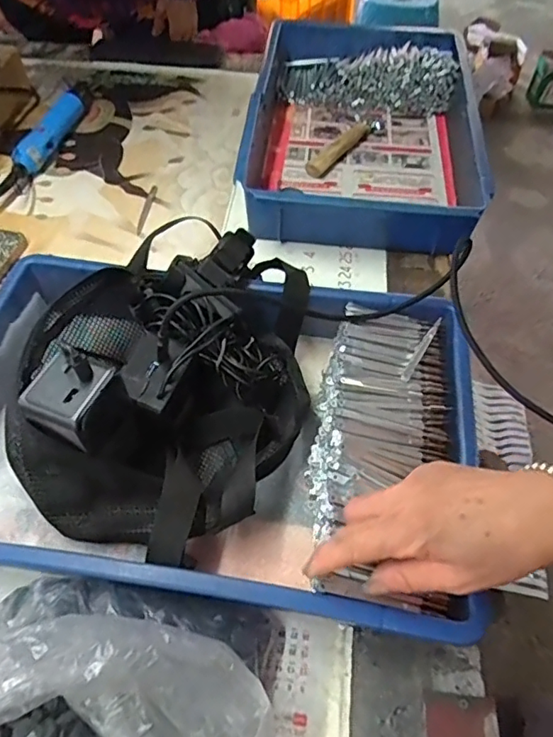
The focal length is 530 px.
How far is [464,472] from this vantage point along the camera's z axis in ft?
1.060

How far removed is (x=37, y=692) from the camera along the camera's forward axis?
0.285 metres

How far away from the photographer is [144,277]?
19.52 inches

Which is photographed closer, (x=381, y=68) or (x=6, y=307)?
(x=6, y=307)

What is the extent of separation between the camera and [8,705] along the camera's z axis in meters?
0.280

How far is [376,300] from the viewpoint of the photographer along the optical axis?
19.27 inches

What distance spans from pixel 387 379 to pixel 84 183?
49.4 centimetres

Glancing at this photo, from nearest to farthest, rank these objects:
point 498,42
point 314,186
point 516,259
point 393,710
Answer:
point 393,710, point 314,186, point 516,259, point 498,42

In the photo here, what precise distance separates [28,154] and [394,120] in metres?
0.512

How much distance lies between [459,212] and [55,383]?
43.6cm

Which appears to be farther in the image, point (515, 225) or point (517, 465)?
point (515, 225)

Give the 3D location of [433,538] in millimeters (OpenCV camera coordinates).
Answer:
(86, 93, 291)

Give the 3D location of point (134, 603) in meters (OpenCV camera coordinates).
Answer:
(-0.095, 0.157, 0.355)

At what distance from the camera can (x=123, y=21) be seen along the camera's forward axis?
935 mm

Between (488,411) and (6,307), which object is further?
(488,411)

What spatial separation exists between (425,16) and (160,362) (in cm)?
168.1

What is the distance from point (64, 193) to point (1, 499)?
1.338 ft

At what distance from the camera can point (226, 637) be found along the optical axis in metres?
0.355

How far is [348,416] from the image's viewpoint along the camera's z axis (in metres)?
0.407

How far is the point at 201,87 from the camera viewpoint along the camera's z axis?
0.832 m

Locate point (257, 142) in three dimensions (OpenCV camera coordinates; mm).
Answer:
(-24, -286, 673)

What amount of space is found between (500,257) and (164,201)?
111.7 centimetres

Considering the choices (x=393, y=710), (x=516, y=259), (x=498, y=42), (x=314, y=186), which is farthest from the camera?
(x=498, y=42)
